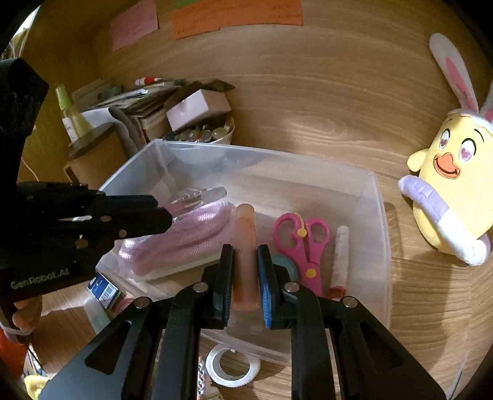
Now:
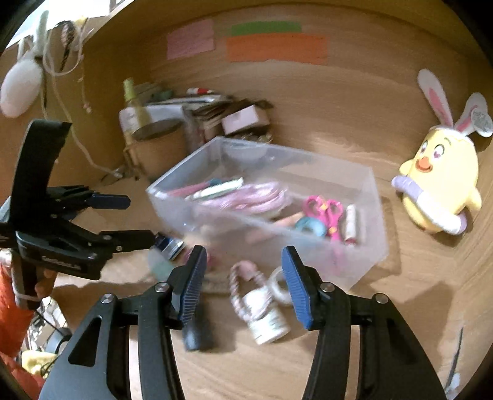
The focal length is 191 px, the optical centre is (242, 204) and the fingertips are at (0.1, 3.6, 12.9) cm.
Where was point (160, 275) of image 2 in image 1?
[97, 329]
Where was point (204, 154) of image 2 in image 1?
[140, 164]
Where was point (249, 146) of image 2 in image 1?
[200, 147]
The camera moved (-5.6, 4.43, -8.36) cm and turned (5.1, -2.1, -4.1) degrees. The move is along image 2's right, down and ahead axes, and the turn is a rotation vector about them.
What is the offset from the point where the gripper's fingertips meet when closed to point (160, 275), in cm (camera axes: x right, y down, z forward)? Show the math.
Same point in image 1: (97, 329)
Lens distortion: too large to triangulate
Estimated depth ≈ 19.2 cm
Right of the camera ≈ -9.3 cm
Down from the camera ≈ 8.0 cm
Offset = (right, down, depth) - fingertips = (-9.3, 8.0, 19.2) - (0.1, 3.6, 12.9) = (-9.4, 4.4, 6.3) cm
Between the fingers? no
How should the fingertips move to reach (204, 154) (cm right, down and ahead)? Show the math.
Same point in image 1: (140, 164)
Lens distortion: too large to triangulate
Estimated depth ≈ 29.0 cm
Right of the camera ≈ -6.0 cm
Down from the camera ≈ -7.9 cm
Offset = (right, down, depth) - fingertips = (-6.0, -7.9, 29.0) - (0.1, 3.6, 12.9) = (-6.1, -11.5, 16.1) cm
Between the fingers? no
